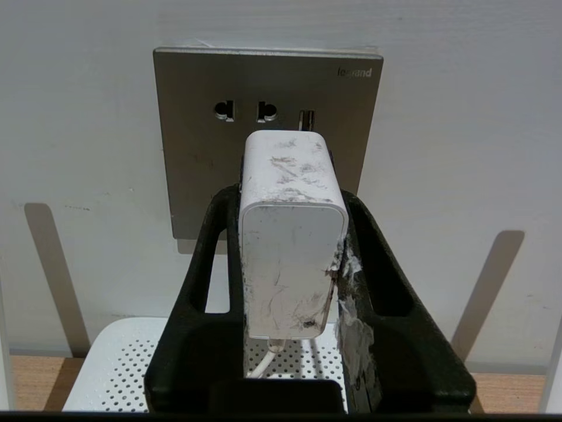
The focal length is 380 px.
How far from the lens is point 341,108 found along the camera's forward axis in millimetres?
164

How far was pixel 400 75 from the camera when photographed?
16.7cm

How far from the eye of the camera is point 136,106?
0.546 ft

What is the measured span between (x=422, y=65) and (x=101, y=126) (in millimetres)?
143

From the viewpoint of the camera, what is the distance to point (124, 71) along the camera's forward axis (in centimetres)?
15.9

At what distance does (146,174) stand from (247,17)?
3.34 inches

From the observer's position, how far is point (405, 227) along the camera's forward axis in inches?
8.08

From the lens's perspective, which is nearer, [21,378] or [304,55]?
[304,55]

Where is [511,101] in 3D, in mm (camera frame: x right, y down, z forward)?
(101, -48, 175)

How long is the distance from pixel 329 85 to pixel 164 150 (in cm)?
7.6

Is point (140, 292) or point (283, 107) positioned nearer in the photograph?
point (283, 107)

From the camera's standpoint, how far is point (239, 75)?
154 mm

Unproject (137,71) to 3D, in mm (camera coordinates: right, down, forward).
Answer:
(-62, -60, 160)

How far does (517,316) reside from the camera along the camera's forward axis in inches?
9.66

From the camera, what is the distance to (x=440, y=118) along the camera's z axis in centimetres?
17.7

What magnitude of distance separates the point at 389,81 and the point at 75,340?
9.54 inches

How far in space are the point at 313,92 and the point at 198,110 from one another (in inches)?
1.92

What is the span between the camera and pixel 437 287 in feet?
0.747

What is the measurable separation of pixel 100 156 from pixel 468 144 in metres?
0.173

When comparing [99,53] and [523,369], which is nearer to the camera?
[99,53]

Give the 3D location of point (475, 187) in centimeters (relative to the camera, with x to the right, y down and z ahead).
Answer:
(9.6, -1.2, 19.6)
